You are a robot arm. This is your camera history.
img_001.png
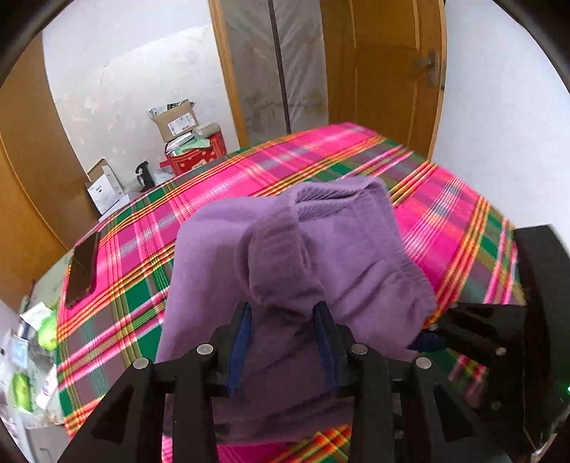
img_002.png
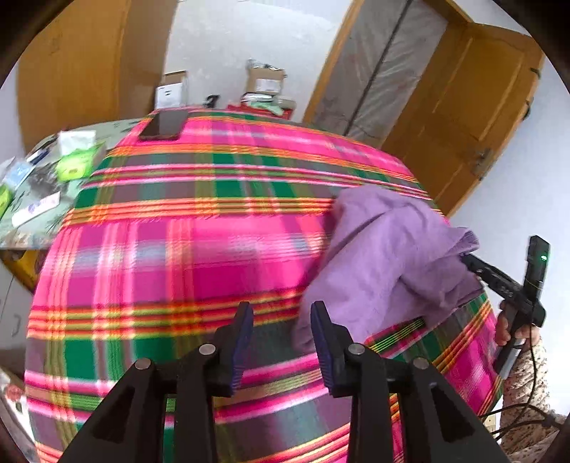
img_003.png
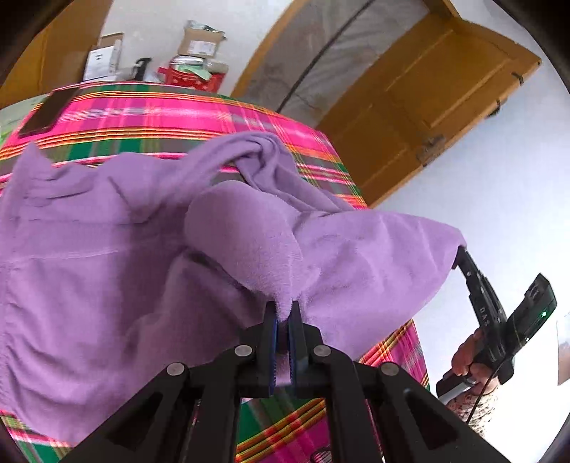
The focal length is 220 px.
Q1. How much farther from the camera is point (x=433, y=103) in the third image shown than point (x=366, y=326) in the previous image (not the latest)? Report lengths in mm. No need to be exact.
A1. 558 mm

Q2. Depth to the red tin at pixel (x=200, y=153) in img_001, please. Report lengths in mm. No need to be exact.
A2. 890 mm

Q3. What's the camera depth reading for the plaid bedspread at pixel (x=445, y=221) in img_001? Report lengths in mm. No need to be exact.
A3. 246 mm

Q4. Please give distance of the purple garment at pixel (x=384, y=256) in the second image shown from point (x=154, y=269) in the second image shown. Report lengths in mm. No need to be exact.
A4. 218 mm

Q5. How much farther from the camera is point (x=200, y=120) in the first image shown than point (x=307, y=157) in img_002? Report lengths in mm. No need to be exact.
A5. 608 mm

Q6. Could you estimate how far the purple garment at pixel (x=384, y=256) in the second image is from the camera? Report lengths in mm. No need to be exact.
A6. 196 mm

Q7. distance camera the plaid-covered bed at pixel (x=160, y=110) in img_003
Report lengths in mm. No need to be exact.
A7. 279 mm

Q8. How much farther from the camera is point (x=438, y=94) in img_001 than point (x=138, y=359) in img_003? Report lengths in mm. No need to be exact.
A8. 448 mm

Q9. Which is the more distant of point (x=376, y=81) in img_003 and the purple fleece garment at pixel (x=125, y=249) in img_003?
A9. point (x=376, y=81) in img_003

